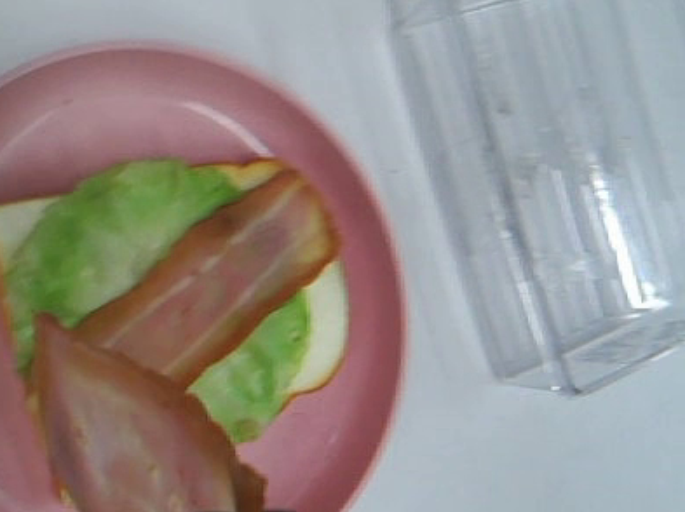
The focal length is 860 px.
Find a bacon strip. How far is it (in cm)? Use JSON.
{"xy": [243, 260], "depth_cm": 32.6}
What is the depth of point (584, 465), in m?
0.428
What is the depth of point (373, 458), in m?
0.346
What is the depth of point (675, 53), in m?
0.464
